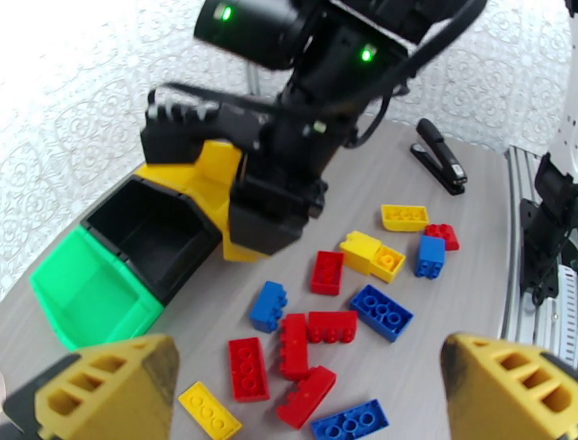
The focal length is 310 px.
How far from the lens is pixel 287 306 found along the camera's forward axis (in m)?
0.328

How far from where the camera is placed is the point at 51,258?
288mm

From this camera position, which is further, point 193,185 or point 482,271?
point 193,185

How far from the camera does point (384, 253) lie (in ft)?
1.164

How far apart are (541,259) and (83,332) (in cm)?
64.3

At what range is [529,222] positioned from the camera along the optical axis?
14.87 inches

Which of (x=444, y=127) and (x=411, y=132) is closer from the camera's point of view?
(x=411, y=132)

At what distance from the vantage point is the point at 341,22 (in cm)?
14.8

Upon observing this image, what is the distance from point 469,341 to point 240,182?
0.159 meters

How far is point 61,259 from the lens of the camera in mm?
303

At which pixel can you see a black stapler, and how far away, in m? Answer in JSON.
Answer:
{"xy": [441, 156], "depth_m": 0.459}

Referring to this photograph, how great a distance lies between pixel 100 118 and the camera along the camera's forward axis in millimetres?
476

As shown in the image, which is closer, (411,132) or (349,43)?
(349,43)

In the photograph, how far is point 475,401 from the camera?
0.207 ft

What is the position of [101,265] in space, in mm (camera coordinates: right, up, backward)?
(-300, -80, -364)

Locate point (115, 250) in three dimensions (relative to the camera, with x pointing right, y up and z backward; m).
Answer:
(-0.216, -0.045, -0.293)

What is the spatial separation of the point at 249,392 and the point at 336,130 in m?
0.237

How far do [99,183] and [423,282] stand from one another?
0.622 m
